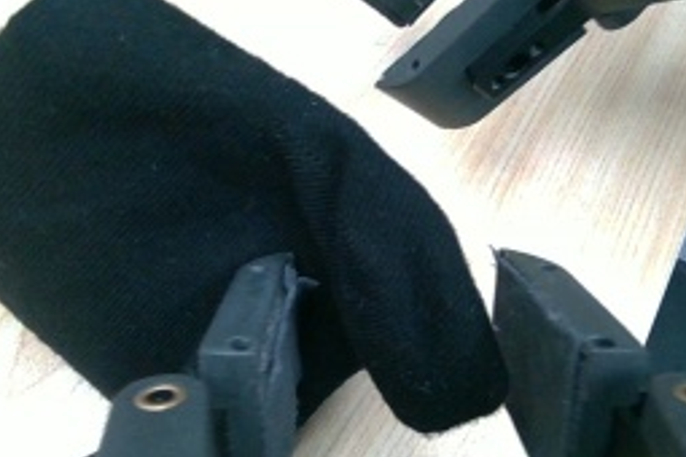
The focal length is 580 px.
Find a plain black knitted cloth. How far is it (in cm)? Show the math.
Pixel: (168, 197)
Edges: (107, 393), (336, 112)
Apparent size = √((336 - 107)² + (393 - 112)²) = 362 px
True size ≈ 6.3 cm
Depth = focal length × true size / apparent size = 580 × 6.3 / 362 = 10.1 cm
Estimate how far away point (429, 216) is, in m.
0.092
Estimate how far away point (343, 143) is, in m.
0.093
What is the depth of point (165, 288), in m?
0.098
